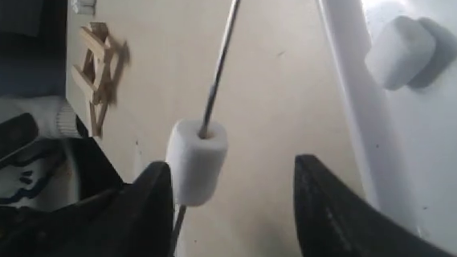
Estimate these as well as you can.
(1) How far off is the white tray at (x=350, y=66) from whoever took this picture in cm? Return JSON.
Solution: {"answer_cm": 19.6}
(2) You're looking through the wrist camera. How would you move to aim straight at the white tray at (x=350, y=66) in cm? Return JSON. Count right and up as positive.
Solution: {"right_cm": 5.9, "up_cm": 1.2}
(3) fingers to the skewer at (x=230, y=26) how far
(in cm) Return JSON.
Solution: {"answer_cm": 18.4}
